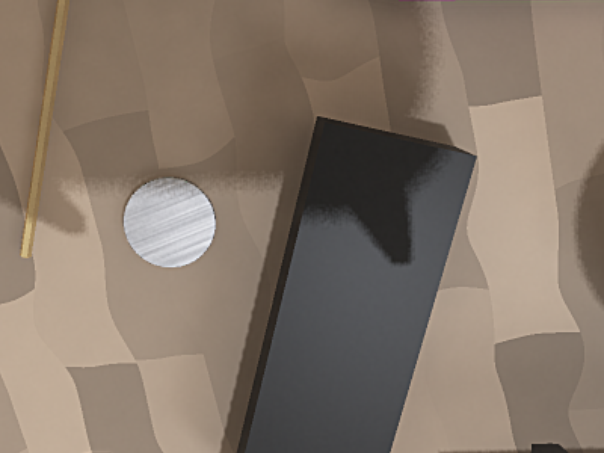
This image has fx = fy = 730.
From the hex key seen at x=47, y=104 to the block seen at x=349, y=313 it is 9.1cm.
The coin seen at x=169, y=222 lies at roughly 18.7cm from the camera.
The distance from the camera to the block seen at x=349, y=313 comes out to 17.9cm.
